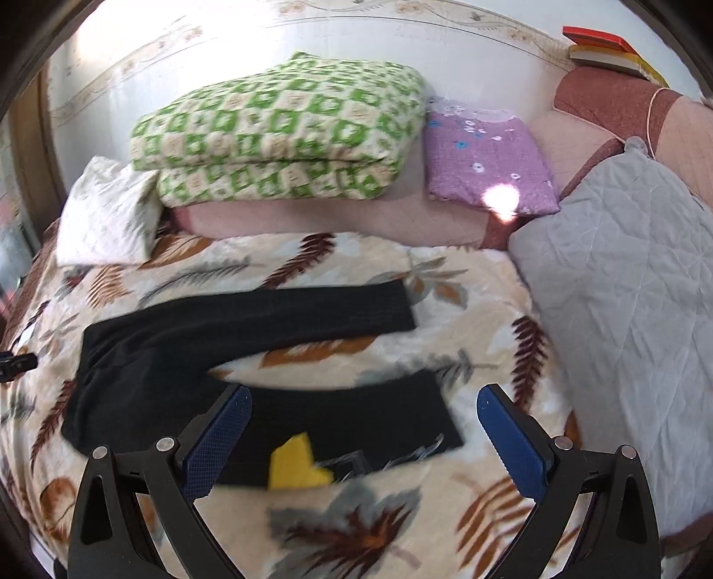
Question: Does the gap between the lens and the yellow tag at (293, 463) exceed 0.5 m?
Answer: no

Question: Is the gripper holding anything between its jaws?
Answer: No, the gripper's jaws are apart and nothing is held between them.

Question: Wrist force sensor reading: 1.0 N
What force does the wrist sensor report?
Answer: 1.0 N

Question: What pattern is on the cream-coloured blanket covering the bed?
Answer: It has a pattern of large leaves in brown, rust and grey.

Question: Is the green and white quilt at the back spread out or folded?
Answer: Folded

